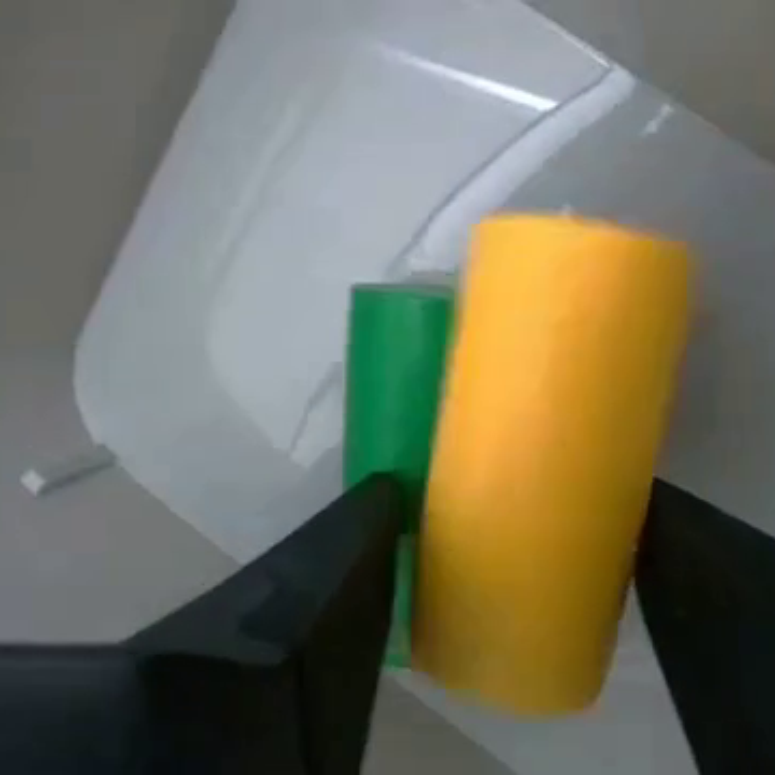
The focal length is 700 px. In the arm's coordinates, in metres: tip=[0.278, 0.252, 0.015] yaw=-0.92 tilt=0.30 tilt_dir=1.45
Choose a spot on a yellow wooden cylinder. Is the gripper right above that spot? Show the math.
Yellow wooden cylinder: at (552, 451)
Going straight down, the gripper lands at: (515, 516)
Offset right in the picture ≈ 0.007 m
Offset up in the picture ≈ 0.016 m
Picture right, in the arm's axes = (cos(yaw), sin(yaw)) = (cos(-0.92), sin(-0.92)) = (0.606, -0.796)
Picture up, in the arm's axes = (-sin(yaw), cos(yaw)) = (0.796, 0.606)
Move = offset right × picture right + offset up × picture up = 0.007 × (0.606, -0.796) + 0.016 × (0.796, 0.606) = (0.017, 0.004) m
New position = tip + move = (0.278, 0.252) + (0.017, 0.004) = (0.295, 0.256) m
Length of the move = √(0.017² + 0.004²) = 0.017 m
Lined up (within 0.02 m)? 0.017 < 0.02, so yes
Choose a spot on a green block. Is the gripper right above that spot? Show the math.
Green block: at (392, 410)
Going straight down, the gripper lands at: (515, 516)
Offset right in the picture ≈ -0.019 m
Offset up in the picture ≈ 0.017 m
Picture right, in the arm's axes = (cos(yaw), sin(yaw)) = (cos(-0.92), sin(-0.92)) = (0.606, -0.796)
Picture up, in the arm's axes = (-sin(yaw), cos(yaw)) = (0.796, 0.606)
Move = offset right × picture right + offset up × picture up = -0.019 × (0.606, -0.796) + 0.017 × (0.796, 0.606) = (0.002, 0.025) m
New position = tip + move = (0.278, 0.252) + (0.002, 0.025) = (0.280, 0.277) m
Length of the move = √(0.002² + 0.025²) = 0.025 m
Lined up (within 0.02 m)? 0.025 ≥ 0.02, so no
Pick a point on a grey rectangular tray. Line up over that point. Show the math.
Grey rectangular tray: at (274, 280)
Going straight down, the gripper lands at: (515, 516)
Offset right in the picture ≈ -0.049 m
Offset up in the picture ≈ 0.038 m
Picture right, in the arm's axes = (cos(yaw), sin(yaw)) = (cos(-0.92), sin(-0.92)) = (0.606, -0.796)
Picture up, in the arm's axes = (-sin(yaw), cos(yaw)) = (0.796, 0.606)
Move = offset right × picture right + offset up × picture up = -0.049 × (0.606, -0.796) + 0.038 × (0.796, 0.606) = (0.001, 0.062) m
New position = tip + move = (0.278, 0.252) + (0.001, 0.062) = (0.279, 0.314) m
Length of the move = √(0.001² + 0.062²) = 0.062 m
Lined up already (within 0.02 m)? 0.062 ≥ 0.02, so no
